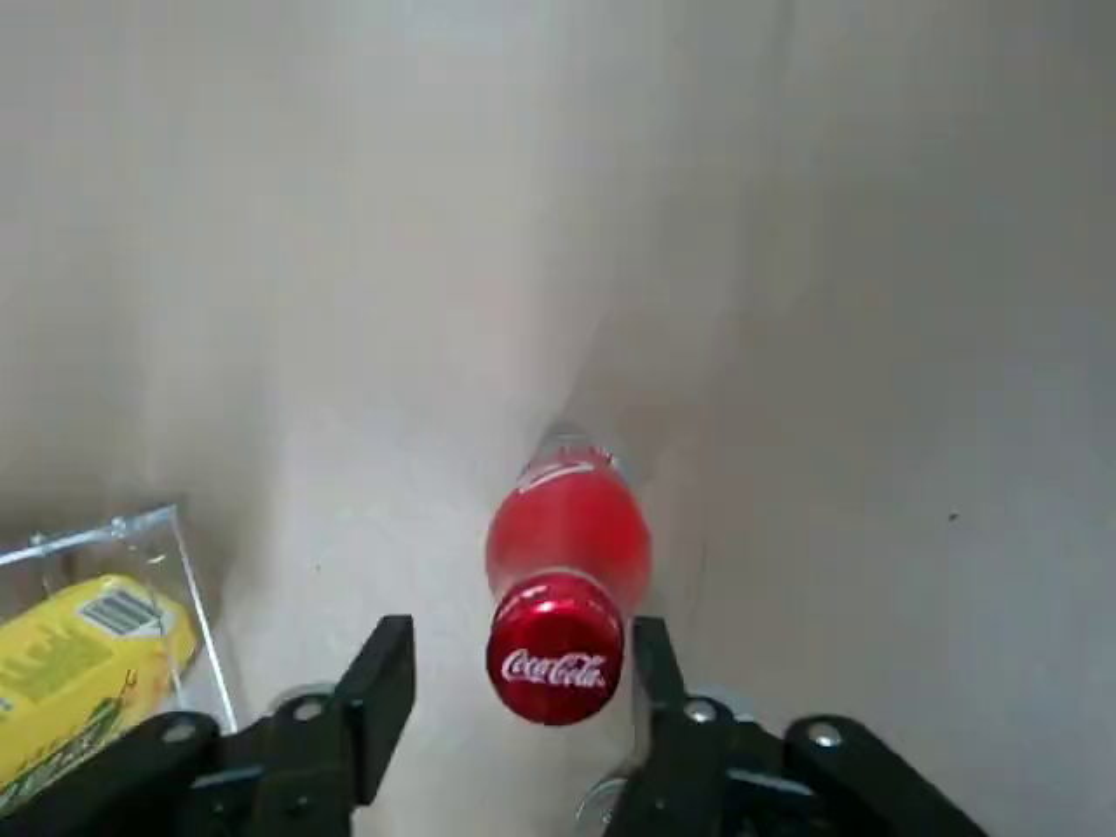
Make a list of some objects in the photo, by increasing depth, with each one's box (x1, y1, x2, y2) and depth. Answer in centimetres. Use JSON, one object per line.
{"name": "red coca-cola bottle", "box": [487, 424, 650, 725], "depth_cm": 16.5}
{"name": "yellow snack package", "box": [0, 575, 195, 816], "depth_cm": 26.2}

